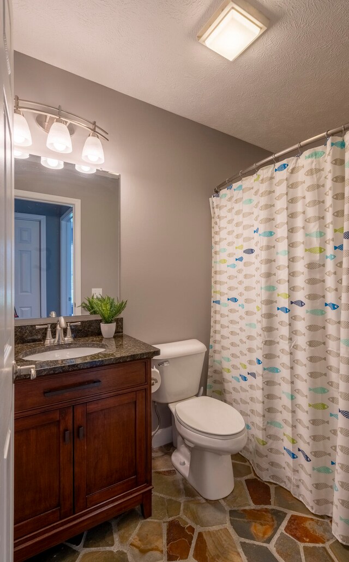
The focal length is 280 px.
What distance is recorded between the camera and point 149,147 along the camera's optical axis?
2029mm

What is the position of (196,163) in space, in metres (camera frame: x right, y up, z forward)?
(0.18, 0.96, 2.26)

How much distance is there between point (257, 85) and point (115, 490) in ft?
8.21

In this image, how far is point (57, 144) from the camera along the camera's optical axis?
1.59 meters

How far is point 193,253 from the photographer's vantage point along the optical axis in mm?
2264

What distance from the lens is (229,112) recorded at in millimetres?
2092

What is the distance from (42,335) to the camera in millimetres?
1629

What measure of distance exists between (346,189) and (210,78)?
3.61ft

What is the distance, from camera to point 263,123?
223cm

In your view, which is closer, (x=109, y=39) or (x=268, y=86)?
(x=109, y=39)

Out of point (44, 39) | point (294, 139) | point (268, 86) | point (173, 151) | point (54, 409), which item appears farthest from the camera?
point (294, 139)

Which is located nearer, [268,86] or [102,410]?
[102,410]

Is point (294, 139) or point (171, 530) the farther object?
point (294, 139)

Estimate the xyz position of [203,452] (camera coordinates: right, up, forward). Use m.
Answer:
(0.17, -1.02, 1.64)

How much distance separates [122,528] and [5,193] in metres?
1.69

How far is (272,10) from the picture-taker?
131 centimetres

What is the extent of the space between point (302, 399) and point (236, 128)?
210 cm

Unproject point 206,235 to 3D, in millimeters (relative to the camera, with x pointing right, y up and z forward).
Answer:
(269, 381, 2330)

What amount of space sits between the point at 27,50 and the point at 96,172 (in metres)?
0.71

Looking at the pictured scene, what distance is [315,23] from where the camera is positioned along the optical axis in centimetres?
137

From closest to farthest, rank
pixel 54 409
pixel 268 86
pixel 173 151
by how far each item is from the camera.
pixel 54 409 < pixel 268 86 < pixel 173 151

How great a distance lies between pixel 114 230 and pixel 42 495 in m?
1.45

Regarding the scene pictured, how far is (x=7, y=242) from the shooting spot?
0.65 metres
